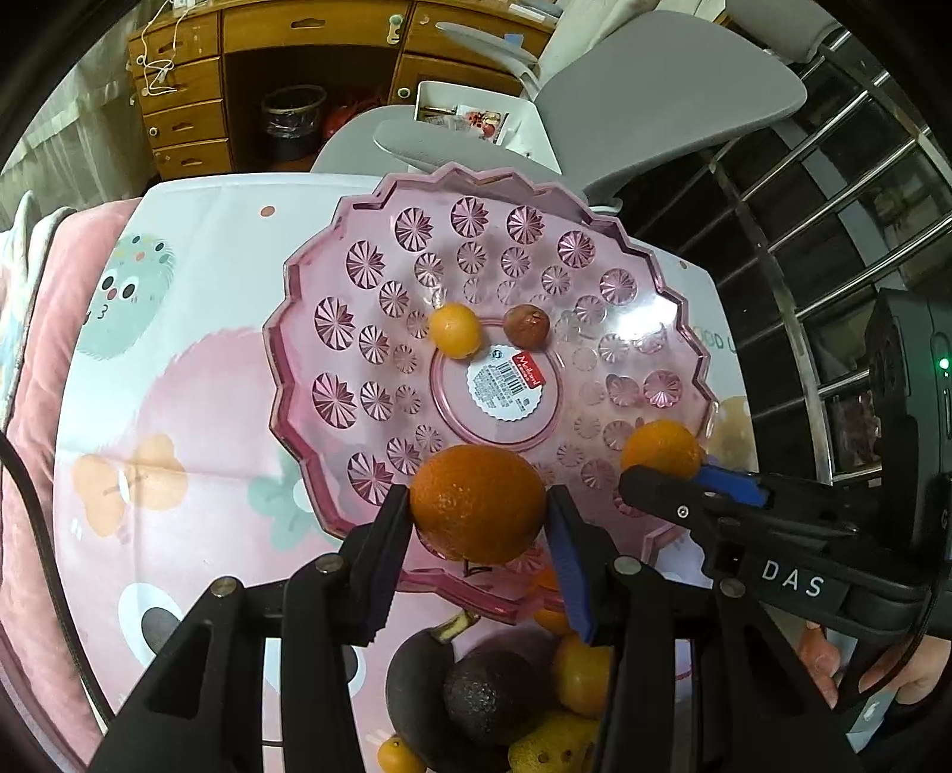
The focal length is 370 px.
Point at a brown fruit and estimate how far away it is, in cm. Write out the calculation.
Location: (523, 323)
Endpoints: (503, 327), (549, 327)
Apparent span = 549 - 503 = 46 px
Actual span ≈ 3.2 cm
Distance = focal length * actual span / apparent span = 370 * 3.2 / 46 = 25.7 cm
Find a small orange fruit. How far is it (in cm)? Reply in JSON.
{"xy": [662, 446], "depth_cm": 15.3}
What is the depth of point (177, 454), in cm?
17.3
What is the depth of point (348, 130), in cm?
55.3
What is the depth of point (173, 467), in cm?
17.0
